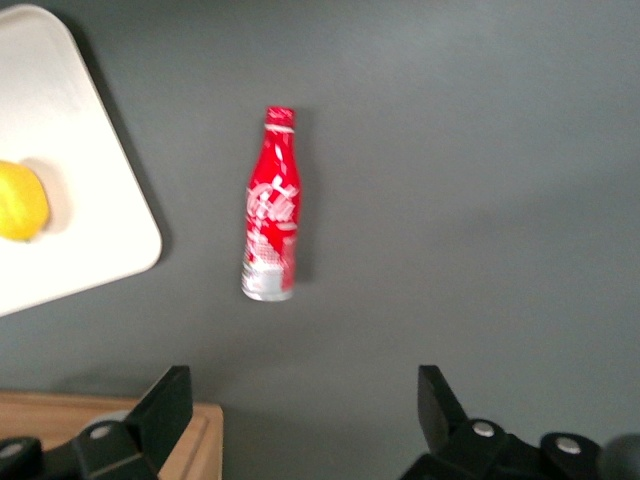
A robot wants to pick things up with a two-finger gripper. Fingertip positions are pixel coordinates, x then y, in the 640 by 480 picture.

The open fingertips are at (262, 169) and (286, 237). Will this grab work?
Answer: No

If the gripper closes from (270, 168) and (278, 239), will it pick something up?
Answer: No

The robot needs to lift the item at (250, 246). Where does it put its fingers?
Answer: [[238, 201], [310, 207]]

